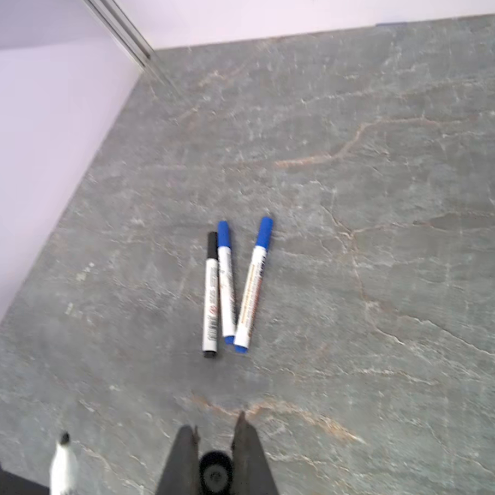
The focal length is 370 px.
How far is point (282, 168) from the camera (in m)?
0.44
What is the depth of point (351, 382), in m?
0.31
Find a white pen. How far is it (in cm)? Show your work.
Location: (209, 341)
Endpoints: (209, 357), (213, 232)
Apparent size = √((213 - 209)² + (357 - 232)²) = 125 px
Physical size ≈ 13.6 cm
Depth = focal length × physical size / apparent size = 370 × 13.6 / 125 = 40.3 cm
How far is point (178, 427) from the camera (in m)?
0.38
